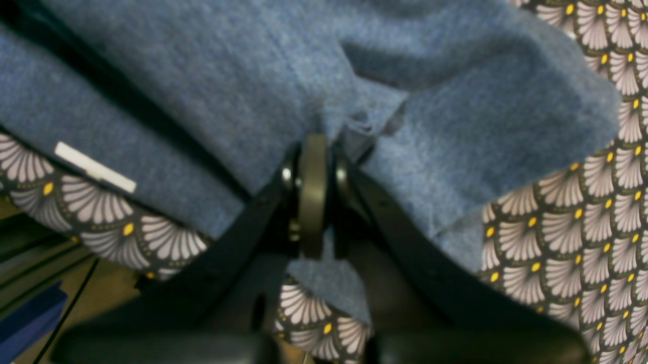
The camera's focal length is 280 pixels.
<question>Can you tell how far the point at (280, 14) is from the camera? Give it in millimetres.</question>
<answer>Looks like 106 millimetres.</answer>
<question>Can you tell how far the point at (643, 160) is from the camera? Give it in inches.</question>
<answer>Somewhere near 6.7 inches.</answer>
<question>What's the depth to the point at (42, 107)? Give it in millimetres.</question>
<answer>Somewhere near 120 millimetres.</answer>
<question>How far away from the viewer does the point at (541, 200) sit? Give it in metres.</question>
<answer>About 0.164 metres from the camera.</answer>
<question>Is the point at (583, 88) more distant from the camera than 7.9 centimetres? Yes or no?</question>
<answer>yes</answer>
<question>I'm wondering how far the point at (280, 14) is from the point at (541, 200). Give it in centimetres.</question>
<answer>About 17.5 centimetres.</answer>
